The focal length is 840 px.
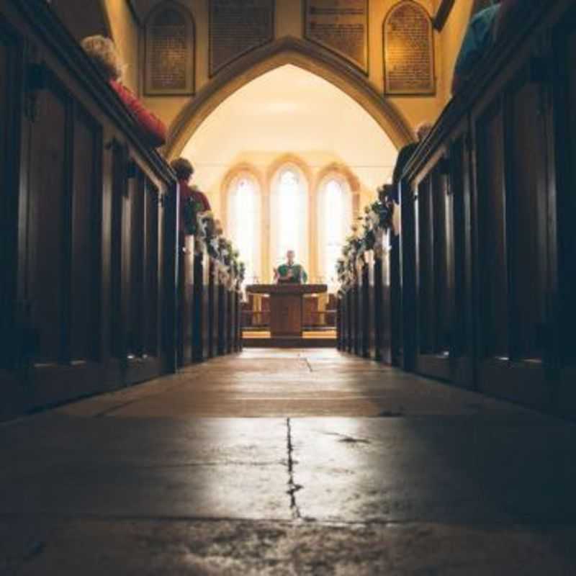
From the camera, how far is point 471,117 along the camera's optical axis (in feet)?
9.63

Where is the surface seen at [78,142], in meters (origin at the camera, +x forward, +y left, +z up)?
(2.71, 0.68, 0.47)

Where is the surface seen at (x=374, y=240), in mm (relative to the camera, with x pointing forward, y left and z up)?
(5910, -604, 336)

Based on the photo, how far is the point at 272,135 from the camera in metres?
17.3

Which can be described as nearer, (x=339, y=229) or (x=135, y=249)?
(x=135, y=249)

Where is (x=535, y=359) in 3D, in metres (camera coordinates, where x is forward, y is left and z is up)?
(2.22, -0.65, -0.19)

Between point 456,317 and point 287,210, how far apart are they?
621 inches

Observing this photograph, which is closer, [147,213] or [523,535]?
[523,535]

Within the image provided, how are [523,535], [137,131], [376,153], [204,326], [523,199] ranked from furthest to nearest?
[376,153] → [204,326] → [137,131] → [523,199] → [523,535]

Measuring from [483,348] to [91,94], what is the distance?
153cm

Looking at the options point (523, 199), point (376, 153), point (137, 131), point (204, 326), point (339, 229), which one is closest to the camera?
point (523, 199)

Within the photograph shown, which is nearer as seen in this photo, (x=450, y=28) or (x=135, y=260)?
(x=135, y=260)

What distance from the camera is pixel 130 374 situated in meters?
3.39

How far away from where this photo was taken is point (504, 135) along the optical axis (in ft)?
8.21

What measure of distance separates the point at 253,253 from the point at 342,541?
1798 cm

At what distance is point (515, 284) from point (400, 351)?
7.74ft

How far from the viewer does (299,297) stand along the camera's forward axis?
506 inches

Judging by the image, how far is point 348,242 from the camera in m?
8.05

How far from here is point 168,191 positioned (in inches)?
180

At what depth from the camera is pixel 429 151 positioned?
3.68m

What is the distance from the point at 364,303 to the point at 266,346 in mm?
5682

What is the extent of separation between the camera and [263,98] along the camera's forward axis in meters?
14.6

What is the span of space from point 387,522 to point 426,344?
3.08m
